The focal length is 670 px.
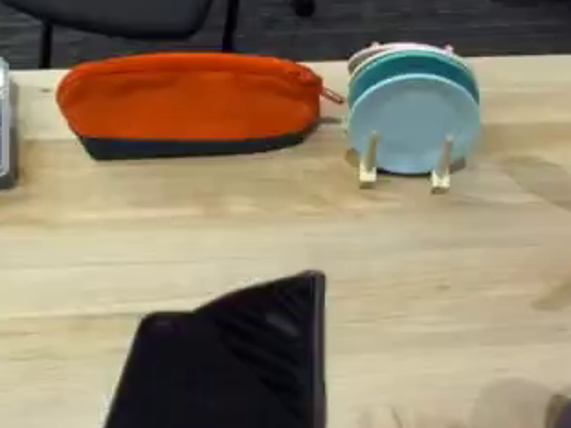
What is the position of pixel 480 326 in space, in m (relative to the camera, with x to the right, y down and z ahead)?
(0.167, 0.096, 0.561)

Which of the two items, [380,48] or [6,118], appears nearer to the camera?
[380,48]

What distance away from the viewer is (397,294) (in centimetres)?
57.7

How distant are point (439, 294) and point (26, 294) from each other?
0.358 metres

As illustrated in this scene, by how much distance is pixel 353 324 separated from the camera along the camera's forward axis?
56.6cm

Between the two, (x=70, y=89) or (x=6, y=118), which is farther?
(x=6, y=118)

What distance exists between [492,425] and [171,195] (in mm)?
347

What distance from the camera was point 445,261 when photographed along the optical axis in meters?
0.590

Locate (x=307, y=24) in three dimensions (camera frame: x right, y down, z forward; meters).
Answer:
(0.064, -0.528, 1.887)

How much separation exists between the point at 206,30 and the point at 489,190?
141.1cm

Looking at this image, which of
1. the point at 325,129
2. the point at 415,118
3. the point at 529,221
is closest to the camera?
the point at 415,118

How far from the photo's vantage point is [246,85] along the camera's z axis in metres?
0.596

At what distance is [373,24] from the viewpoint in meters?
1.885

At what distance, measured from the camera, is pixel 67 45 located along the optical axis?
6.051ft

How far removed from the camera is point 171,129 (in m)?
0.622

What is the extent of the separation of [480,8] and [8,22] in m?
1.317

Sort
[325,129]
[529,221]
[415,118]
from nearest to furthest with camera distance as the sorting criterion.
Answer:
1. [415,118]
2. [529,221]
3. [325,129]

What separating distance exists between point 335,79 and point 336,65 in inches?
0.88

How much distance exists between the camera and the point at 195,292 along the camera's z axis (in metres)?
0.585

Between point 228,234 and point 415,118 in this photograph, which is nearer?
point 415,118

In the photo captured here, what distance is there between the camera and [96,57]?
5.977ft

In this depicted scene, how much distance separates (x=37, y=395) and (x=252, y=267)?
7.96 inches

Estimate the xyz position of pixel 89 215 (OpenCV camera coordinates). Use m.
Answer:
(-0.179, 0.002, 0.626)
